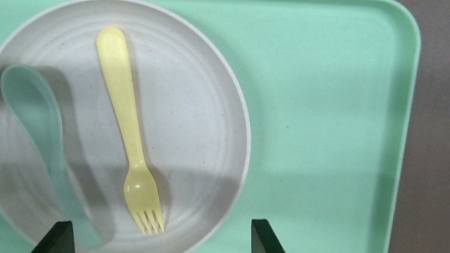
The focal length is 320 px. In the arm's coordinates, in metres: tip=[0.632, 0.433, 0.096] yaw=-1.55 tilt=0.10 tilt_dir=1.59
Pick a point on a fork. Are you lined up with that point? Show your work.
Fork: pixel (140, 188)
Where the gripper would land: (180, 174)
Error right in the image ≈ -0.028 m
Error up in the image ≈ -0.008 m
Image right, in the arm's axes = (cos(yaw), sin(yaw)) = (cos(-1.55), sin(-1.55)) = (0.021, -1.000)
Image up, in the arm's axes = (-sin(yaw), cos(yaw)) = (1.000, 0.021)
Move = error right * image right + error up * image up = -0.028 * (0.021, -1.000) + (-0.008) * (1.000, 0.021) = (-0.009, 0.028) m
New position = tip + move = (0.632, 0.433) + (-0.009, 0.028) = (0.623, 0.461) m
Distance to move = sqrt((-0.009)^2 + 0.028^2) = 0.029 m
Lined up (within 0.02 m)? 0.029 >= 0.02, so no
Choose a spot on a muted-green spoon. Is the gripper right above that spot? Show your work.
Muted-green spoon: pixel (27, 92)
Where the gripper would land: (180, 174)
Error right in the image ≈ -0.106 m
Error up in the image ≈ 0.066 m
Image right, in the arm's axes = (cos(yaw), sin(yaw)) = (cos(-1.55), sin(-1.55)) = (0.021, -1.000)
Image up, in the arm's axes = (-sin(yaw), cos(yaw)) = (1.000, 0.021)
Move = error right * image right + error up * image up = -0.106 * (0.021, -1.000) + 0.066 * (1.000, 0.021) = (0.064, 0.107) m
New position = tip + move = (0.632, 0.433) + (0.064, 0.107) = (0.696, 0.540) m
Distance to move = sqrt(0.064^2 + 0.107^2) = 0.125 m
Lined up (within 0.02 m)? 0.125 >= 0.02, so no
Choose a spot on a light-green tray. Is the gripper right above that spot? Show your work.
Light-green tray: pixel (322, 63)
Where the gripper would land: (180, 174)
Error right in the image ≈ 0.106 m
Error up in the image ≈ 0.084 m
Image right, in the arm's axes = (cos(yaw), sin(yaw)) = (cos(-1.55), sin(-1.55)) = (0.021, -1.000)
Image up, in the arm's axes = (-sin(yaw), cos(yaw)) = (1.000, 0.021)
Move = error right * image right + error up * image up = 0.106 * (0.021, -1.000) + 0.084 * (1.000, 0.021) = (0.086, -0.104) m
New position = tip + move = (0.632, 0.433) + (0.086, -0.104) = (0.718, 0.329) m
Distance to move = sqrt(0.086^2 + (-0.104)^2) = 0.135 m
Lined up (within 0.02 m)? 0.135 >= 0.02, so no
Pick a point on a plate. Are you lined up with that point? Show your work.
Plate: pixel (192, 109)
Where the gripper would land: (180, 174)
Error right in the image ≈ 0.011 m
Error up in the image ≈ 0.051 m
Image right, in the arm's axes = (cos(yaw), sin(yaw)) = (cos(-1.55), sin(-1.55)) = (0.021, -1.000)
Image up, in the arm's axes = (-sin(yaw), cos(yaw)) = (1.000, 0.021)
Move = error right * image right + error up * image up = 0.011 * (0.021, -1.000) + 0.051 * (1.000, 0.021) = (0.051, -0.010) m
New position = tip + move = (0.632, 0.433) + (0.051, -0.010) = (0.683, 0.423) m
Distance to move = sqrt(0.051^2 + (-0.010)^2) = 0.052 m
Lined up (within 0.02 m)? 0.052 >= 0.02, so no
